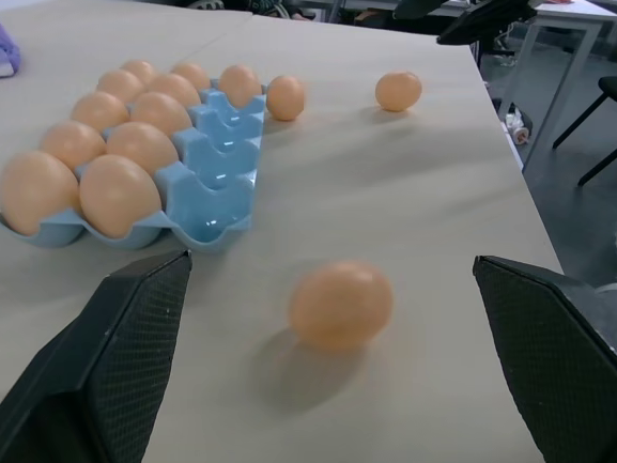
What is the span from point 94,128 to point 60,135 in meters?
0.040

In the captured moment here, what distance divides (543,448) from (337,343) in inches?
4.40

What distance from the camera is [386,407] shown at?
0.535ft

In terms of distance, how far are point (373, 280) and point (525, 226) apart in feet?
0.515

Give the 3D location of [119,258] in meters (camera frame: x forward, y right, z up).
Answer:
(0.228, -0.104, -0.015)

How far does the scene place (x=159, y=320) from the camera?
0.267 ft

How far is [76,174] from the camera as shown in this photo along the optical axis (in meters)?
0.238

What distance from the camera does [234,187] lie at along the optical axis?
0.243m

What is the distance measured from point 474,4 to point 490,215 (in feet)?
0.730

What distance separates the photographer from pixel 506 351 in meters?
0.088

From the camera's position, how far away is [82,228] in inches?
9.51

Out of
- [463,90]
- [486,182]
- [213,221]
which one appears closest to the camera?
[213,221]

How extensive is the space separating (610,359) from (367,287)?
12.2 centimetres

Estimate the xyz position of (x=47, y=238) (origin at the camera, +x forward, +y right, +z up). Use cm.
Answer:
(22.3, -14.1, -0.4)

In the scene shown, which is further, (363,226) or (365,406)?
(363,226)

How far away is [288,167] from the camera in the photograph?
33.1 cm

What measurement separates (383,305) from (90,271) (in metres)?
0.151

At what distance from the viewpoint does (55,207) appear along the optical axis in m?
0.217

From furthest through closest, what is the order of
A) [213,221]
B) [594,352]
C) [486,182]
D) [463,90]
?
[463,90] > [486,182] > [213,221] > [594,352]

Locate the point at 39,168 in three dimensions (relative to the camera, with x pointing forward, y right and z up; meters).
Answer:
(0.218, -0.142, 0.033)

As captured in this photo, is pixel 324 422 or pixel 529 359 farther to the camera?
pixel 324 422

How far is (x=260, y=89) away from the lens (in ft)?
1.257

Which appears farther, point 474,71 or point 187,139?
point 474,71
